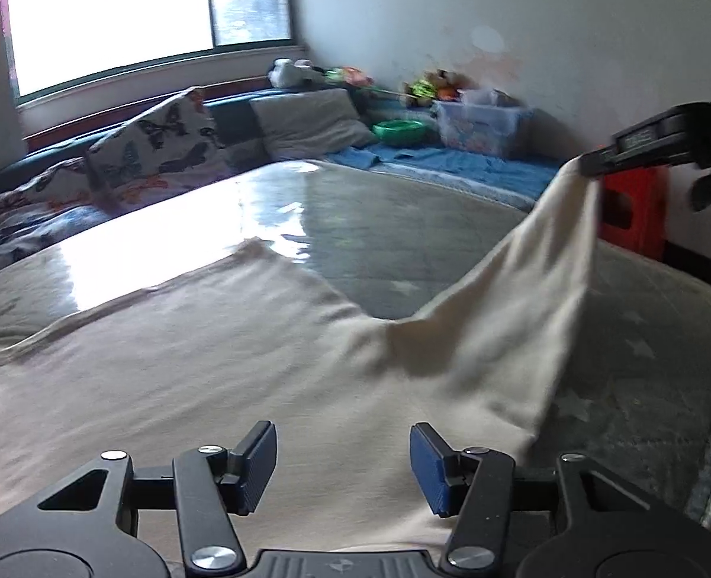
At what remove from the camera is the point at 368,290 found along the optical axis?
32.5 cm

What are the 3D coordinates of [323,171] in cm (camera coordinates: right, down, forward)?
(-4.7, -17.8, 64.7)

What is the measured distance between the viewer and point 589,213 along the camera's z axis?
278mm

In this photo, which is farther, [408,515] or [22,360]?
[22,360]

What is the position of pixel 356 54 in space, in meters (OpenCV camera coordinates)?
(0.012, -1.517, 2.556)

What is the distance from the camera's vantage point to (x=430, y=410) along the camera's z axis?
7.98 inches

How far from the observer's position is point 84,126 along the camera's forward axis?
1874 millimetres

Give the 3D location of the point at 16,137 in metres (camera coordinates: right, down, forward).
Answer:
(-1.503, -0.722, 1.449)

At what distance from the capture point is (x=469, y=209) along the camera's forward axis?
471 mm

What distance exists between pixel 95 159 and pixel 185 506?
1969mm

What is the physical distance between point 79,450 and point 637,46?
2049 mm

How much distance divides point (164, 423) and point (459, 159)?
1.858 metres

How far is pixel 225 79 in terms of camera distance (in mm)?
2580

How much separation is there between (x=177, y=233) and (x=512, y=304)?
0.365 m

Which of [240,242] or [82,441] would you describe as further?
[240,242]

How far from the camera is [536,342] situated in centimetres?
24.6

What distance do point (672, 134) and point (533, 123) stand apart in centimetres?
197.9

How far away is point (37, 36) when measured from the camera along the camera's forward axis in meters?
1.759

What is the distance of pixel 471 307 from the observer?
27.7cm

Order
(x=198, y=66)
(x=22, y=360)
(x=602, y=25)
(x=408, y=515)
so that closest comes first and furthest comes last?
(x=408, y=515) < (x=22, y=360) < (x=602, y=25) < (x=198, y=66)

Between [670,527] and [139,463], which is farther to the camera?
[139,463]

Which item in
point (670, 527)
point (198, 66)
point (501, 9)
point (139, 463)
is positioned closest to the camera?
point (670, 527)

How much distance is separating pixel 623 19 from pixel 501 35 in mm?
639
